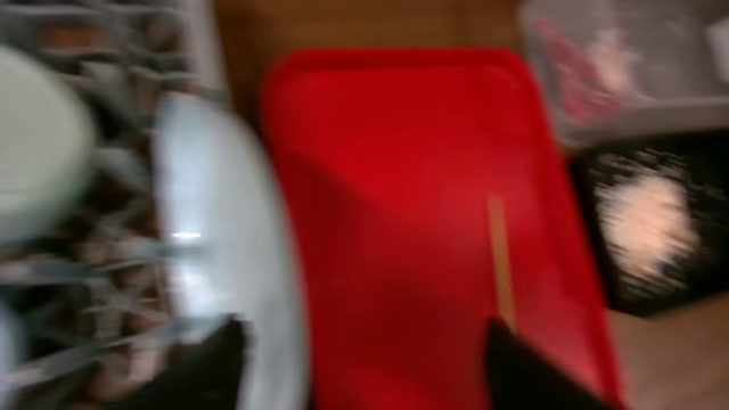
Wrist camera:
Q1. Of the spot at 46,254 and the spot at 588,91, which has the smaller depth?
1. the spot at 588,91
2. the spot at 46,254
A1. 2

Q2. Work out how far the spot at 165,173 is from the camera's viewpoint.
1. 11 cm
2. 24 cm
A2. 2

Q3. Please compare the spot at 157,81 and the spot at 442,120 and say which is nearer to the camera.
1. the spot at 157,81
2. the spot at 442,120
A3. 1

Q4. Between the spot at 206,74 and the spot at 549,368, which is further from where the shot was taken?
1. the spot at 549,368
2. the spot at 206,74
A4. 2

Q5. what's the real distance the spot at 157,81 to the spot at 442,120
1. 90 cm
2. 26 cm
3. 14 cm
4. 48 cm
A5. 2

Q6. how far between the spot at 549,368 and the spot at 46,254
1. 65 cm
2. 294 cm
3. 138 cm
4. 31 cm
A6. 4

